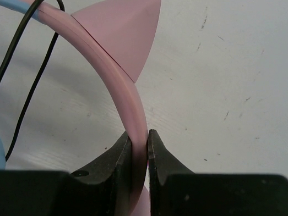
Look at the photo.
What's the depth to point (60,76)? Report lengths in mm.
About 248 millimetres.

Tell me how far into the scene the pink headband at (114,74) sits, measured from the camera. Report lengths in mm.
About 107 millimetres.

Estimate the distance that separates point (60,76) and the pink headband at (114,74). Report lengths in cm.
About 16.3 centimetres.

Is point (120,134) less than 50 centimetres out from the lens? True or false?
True.

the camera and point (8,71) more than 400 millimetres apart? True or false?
False.

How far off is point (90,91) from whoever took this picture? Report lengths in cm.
About 25.5 centimetres.

